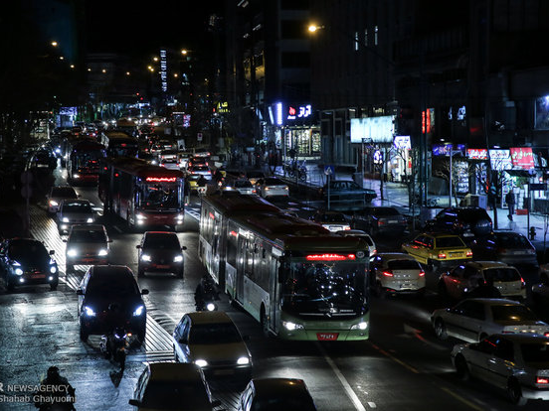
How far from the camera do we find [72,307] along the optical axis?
2620 centimetres

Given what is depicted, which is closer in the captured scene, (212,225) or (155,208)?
(212,225)

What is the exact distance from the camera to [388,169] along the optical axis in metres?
77.0

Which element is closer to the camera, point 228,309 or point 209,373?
point 209,373

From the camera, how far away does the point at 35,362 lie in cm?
1934

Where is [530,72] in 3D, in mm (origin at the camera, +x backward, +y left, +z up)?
(-48211, -14138, 7330)

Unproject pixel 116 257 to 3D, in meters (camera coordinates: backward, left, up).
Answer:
(-35.72, 6.48, -2.15)

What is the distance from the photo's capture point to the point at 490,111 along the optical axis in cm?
5214

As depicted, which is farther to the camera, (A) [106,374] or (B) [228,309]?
(B) [228,309]

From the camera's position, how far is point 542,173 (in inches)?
1854

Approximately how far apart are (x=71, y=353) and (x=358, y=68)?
204 ft

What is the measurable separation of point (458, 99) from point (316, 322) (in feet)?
133

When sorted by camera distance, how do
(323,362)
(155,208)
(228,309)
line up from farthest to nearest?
(155,208)
(228,309)
(323,362)

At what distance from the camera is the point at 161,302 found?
26997mm

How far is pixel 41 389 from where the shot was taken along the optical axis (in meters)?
14.2

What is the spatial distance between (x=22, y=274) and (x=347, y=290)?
12.8m

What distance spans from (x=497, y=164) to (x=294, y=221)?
27.5 metres

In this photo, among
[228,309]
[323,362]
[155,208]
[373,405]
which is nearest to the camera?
[373,405]

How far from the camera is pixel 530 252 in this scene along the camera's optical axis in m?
33.4

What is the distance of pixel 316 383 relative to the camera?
1762cm

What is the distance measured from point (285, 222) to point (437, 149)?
37437 mm

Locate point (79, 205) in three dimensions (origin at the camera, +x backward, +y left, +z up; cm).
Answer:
(-4331, 974, 2)

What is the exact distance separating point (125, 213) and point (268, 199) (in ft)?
54.4
